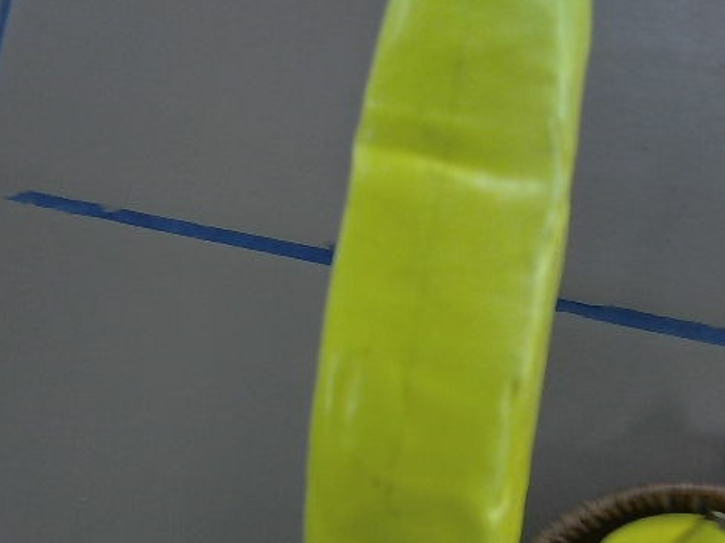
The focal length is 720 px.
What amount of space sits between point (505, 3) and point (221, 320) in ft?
1.274

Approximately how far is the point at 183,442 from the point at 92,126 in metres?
0.240

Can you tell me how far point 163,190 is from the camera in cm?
50.4

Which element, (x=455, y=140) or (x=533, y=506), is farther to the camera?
(x=533, y=506)

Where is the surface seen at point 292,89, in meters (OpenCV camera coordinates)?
(-0.048, -0.125, 0.490)

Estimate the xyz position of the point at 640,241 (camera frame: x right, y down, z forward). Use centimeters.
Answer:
(16.3, -1.8, 42.6)

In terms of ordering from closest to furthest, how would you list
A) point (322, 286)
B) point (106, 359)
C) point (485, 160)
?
point (485, 160)
point (322, 286)
point (106, 359)

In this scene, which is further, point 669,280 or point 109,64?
point 109,64

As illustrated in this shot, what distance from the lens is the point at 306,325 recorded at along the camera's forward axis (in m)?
0.469

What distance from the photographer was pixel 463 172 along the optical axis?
12.3cm

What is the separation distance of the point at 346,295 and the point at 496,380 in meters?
0.030

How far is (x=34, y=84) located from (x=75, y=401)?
0.242 m

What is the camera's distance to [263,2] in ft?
1.649

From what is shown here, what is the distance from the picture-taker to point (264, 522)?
46.1cm

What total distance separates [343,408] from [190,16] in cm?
45.7

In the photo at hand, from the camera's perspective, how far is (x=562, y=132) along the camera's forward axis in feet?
0.405

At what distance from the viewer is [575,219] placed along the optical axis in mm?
437

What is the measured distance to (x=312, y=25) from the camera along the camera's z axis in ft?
1.614

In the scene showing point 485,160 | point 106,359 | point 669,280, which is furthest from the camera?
point 106,359

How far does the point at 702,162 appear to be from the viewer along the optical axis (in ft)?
1.388

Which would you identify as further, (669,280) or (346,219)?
(669,280)

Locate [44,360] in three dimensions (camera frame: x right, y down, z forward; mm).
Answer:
(-229, 64, 512)
